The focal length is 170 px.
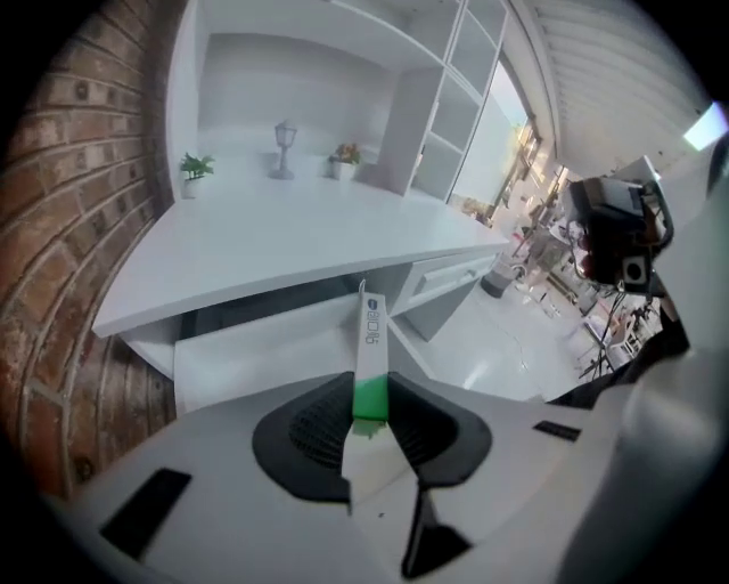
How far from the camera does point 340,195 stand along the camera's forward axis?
0.408 m

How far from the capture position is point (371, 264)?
0.676 ft

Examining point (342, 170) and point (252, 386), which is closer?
point (252, 386)

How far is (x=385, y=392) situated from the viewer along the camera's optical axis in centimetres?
9.9

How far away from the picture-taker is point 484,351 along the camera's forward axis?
1.139 meters

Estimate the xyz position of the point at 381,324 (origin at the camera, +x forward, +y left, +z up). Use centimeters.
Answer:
(12.2, -1.0, -2.4)

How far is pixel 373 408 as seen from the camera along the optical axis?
0.309 ft

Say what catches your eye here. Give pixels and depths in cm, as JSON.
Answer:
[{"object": "drawer", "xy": [263, 343], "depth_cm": 26.0}, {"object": "tube", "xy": [370, 337], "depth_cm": 11.7}]

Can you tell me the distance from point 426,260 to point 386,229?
0.283ft

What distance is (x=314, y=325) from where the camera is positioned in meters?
0.310

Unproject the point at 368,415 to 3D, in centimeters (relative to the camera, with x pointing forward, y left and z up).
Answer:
(9.2, -0.1, -7.6)

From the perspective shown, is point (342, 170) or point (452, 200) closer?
point (342, 170)

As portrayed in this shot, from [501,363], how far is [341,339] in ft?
4.656

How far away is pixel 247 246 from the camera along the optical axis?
0.563 ft

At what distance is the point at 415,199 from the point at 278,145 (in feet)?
1.672

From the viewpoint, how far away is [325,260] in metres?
0.180

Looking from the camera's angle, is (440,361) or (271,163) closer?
(271,163)

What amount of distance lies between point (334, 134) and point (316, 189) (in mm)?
384
